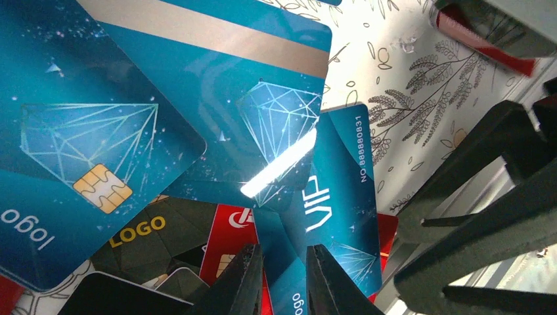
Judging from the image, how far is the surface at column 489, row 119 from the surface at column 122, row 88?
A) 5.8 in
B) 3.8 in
A)
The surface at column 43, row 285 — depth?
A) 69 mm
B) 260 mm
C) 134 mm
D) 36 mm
A)
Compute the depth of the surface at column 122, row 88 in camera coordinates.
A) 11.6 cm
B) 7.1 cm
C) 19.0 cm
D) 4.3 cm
B)
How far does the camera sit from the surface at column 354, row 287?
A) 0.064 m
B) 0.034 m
A)
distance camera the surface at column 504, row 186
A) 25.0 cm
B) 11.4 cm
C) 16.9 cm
C)
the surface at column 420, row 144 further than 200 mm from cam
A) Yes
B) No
B)
